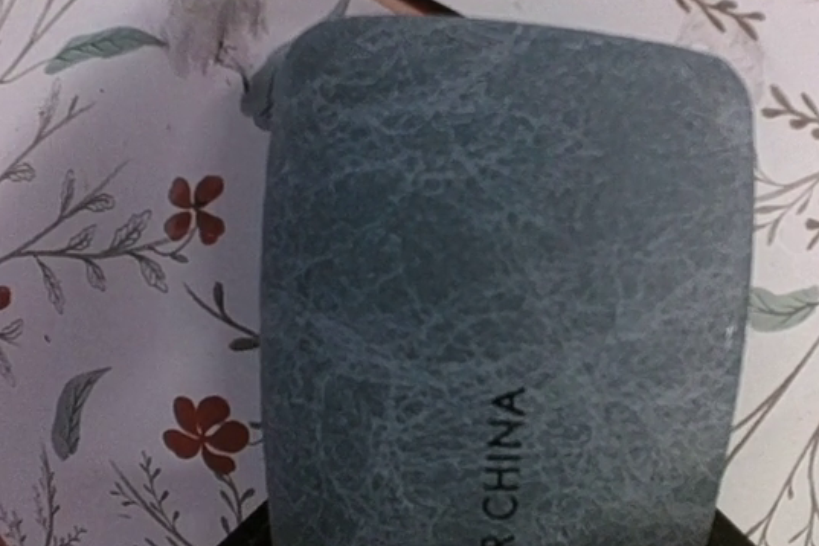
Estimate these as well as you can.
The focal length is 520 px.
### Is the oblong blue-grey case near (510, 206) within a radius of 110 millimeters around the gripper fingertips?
yes

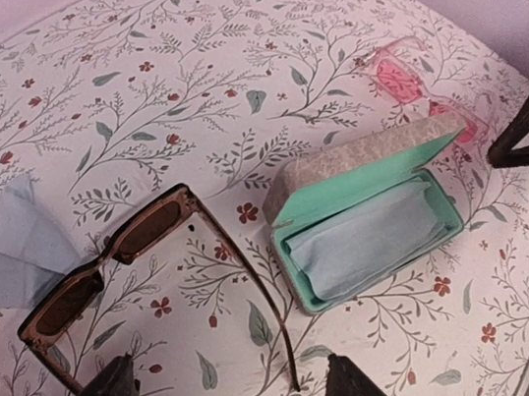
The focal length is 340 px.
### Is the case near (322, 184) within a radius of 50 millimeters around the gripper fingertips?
no

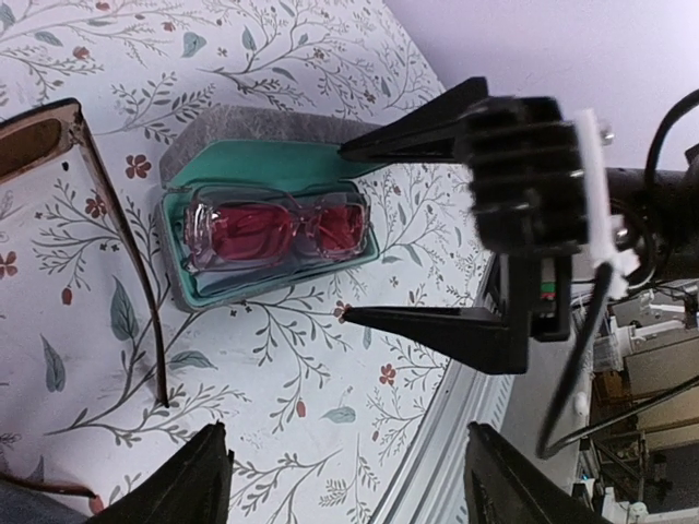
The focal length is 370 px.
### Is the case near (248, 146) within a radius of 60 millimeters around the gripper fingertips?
no

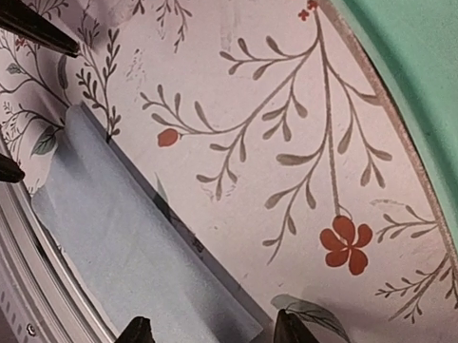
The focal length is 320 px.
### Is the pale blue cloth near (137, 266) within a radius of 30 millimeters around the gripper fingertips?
no

